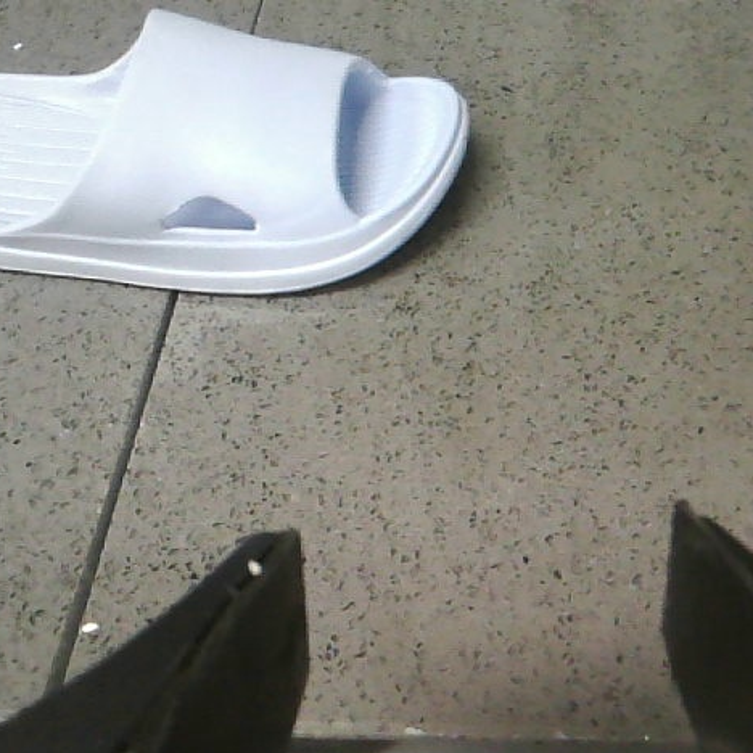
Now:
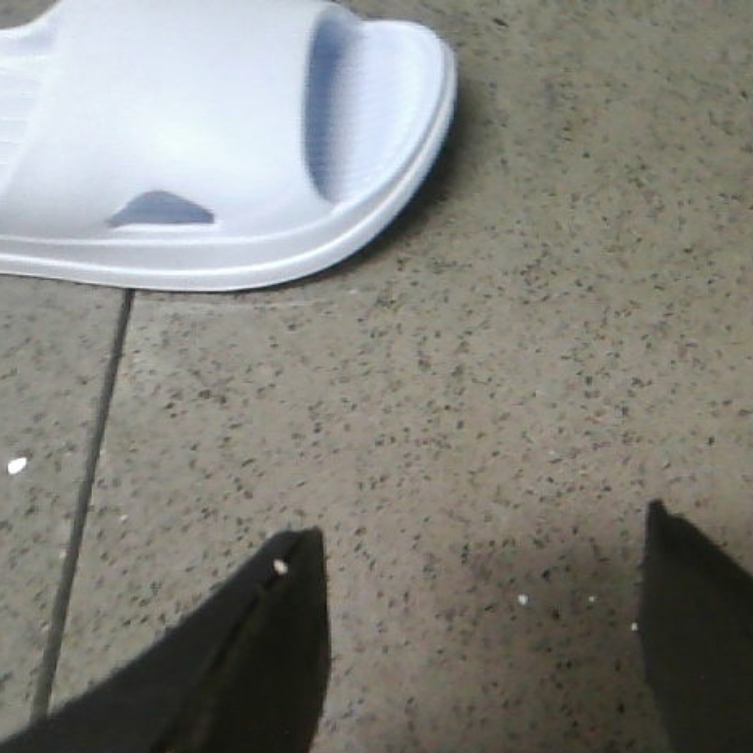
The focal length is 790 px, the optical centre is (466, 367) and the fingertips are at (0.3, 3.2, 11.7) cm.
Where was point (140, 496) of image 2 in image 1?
[174, 461]
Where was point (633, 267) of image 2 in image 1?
[627, 285]
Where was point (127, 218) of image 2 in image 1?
[178, 220]
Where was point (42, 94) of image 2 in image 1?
[107, 126]
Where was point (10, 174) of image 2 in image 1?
[72, 190]
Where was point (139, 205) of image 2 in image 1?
[188, 209]
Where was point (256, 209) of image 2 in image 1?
[292, 217]
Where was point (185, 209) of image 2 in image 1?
[230, 215]
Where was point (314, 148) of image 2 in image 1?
[344, 171]
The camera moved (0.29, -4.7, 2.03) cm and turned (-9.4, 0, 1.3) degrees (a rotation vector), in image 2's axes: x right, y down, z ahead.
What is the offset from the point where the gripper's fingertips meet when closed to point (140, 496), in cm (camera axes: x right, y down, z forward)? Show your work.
In image 1: (174, 461)
Lens distortion: small
Corrected for the turn = (174, 461) rotated by (9.4, 0, -1.3) degrees = (177, 337)
Parallax in y = 337 - 496 = -159 px
Pixels from centre = 337 - 367 = -30 px
Depth = (focal length * move down - pixels from centre * move ahead) / parallax = (790 * (-4.7) - (-30) * 2.03) / (-159) = (-3713 - (-60.9)) / (-159) = -3652.1 / (-159) = 23.0 cm
Right of the camera = (x - centre x) * depth / focal length = (140 - 466) * 23.0 / 790 = -9.5 cm
Down from the camera = (y - centre y) * depth / focal length = (496 - 367) * 23.0 / 790 = 3.8 cm
Offset = (right, down, depth) - fingertips = (-9.5, 3.8, 23.0) - (0.3, 3.2, 11.7) = (-9.8, 0.6, 11.3) cm
Is that point where the fingertips would close? no
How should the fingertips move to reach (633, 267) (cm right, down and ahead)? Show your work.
In image 1: (627, 285)
Lens distortion: small
Corrected for the turn = (627, 285) rotated by (9.4, 0, -1.3) degrees = (629, 147)
Parallax in y = 147 - 267 = -120 px
Pixels from centre = 147 - 367 = -220 px
Depth = (focal length * move down - pixels from centre * move ahead) / parallax = (790 * (-4.7) - (-220) * 2.03) / (-120) = (-3713 - (-446.6)) / (-120) = -3266.4 / (-120) = 27.2 cm
Right of the camera = (x - centre x) * depth / focal length = (633 - 466) * 27.2 / 790 = 5.7 cm
Down from the camera = (y - centre y) * depth / focal length = (267 - 367) * 27.2 / 790 = -3.4 cm
Offset = (right, down, depth) - fingertips = (5.7, -3.4, 27.2) - (0.3, 3.2, 11.7) = (5.4, -6.6, 15.5) cm
Is that point where the fingertips would close? no
